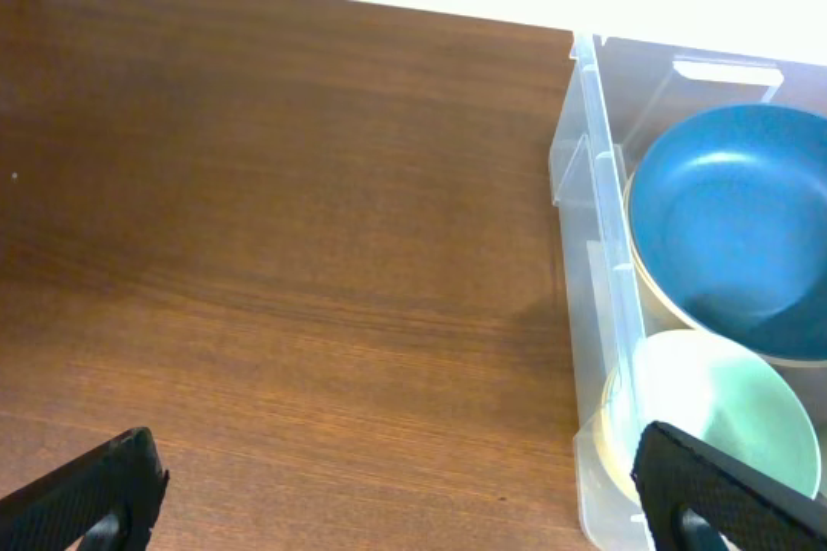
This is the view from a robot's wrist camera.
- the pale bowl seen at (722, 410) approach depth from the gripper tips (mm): 188
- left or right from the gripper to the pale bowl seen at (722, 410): right
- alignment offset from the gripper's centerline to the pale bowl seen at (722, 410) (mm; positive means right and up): [214, -155]
